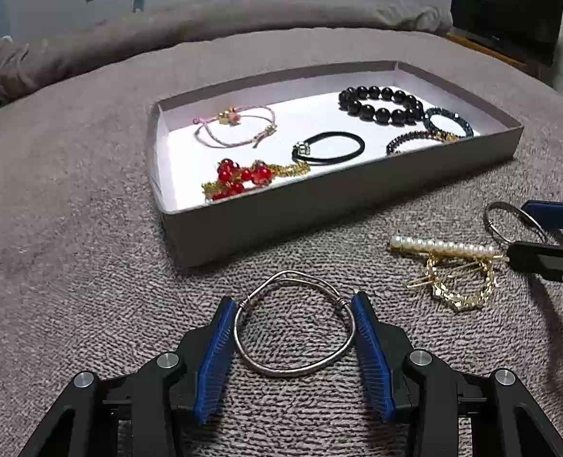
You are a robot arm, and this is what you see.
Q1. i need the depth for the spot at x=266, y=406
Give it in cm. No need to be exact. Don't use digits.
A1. nine centimetres

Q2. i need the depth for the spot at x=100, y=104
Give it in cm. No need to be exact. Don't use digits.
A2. thirty-six centimetres

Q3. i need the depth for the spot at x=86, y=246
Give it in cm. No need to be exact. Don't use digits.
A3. sixteen centimetres

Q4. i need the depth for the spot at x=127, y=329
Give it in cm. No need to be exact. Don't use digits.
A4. twelve centimetres

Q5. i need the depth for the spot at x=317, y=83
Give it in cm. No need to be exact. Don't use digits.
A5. thirty centimetres

